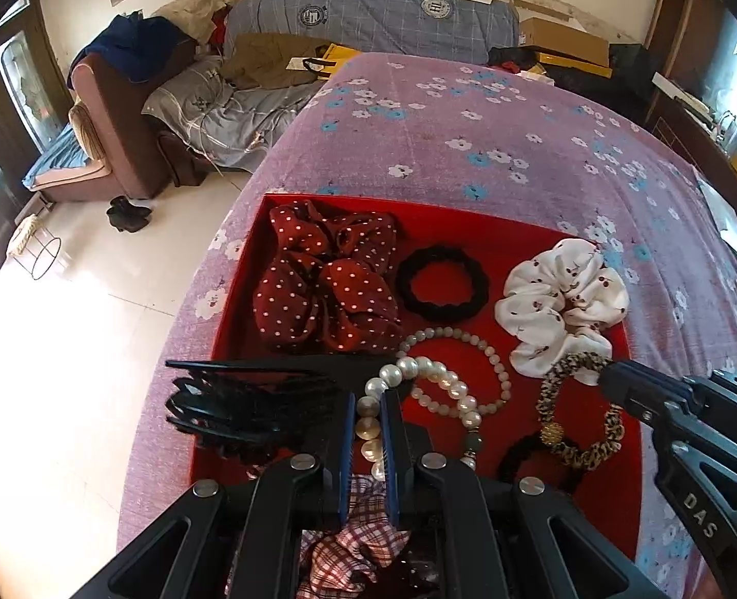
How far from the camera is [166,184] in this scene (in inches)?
54.66

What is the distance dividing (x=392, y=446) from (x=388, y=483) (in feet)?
0.038

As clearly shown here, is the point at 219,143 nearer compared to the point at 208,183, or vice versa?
the point at 219,143

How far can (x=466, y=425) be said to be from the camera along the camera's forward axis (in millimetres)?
141

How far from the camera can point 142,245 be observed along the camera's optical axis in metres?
1.220

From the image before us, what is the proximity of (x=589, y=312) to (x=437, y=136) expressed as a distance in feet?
0.757

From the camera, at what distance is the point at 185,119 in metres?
1.012

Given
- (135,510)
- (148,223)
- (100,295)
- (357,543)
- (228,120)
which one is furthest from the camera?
(148,223)

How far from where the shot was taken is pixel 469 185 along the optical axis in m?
0.252

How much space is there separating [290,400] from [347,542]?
0.208 feet

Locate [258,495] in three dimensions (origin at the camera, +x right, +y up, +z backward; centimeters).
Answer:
(-2.6, -4.6, -6.1)

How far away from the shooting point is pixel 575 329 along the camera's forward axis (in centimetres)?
15.8

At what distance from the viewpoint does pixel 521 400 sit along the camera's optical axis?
157 mm

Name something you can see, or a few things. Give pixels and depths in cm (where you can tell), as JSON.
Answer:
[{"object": "red tray", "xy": [237, 304], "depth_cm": 15.0}, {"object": "pearl bracelet", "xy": [443, 381]}]

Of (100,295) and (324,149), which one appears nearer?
(324,149)

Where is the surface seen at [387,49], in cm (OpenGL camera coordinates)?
(8.2, 111.5, -107.7)

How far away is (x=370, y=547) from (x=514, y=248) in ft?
0.633

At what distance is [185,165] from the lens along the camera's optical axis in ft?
4.200
